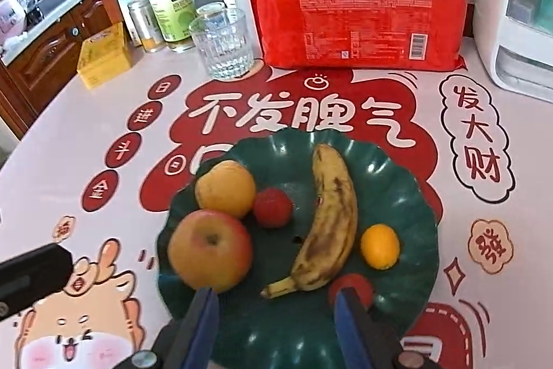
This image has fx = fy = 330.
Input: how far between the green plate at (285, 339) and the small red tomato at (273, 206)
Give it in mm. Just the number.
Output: 110
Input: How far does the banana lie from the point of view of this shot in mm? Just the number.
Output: 246
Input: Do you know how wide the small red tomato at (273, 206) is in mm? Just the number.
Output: 33
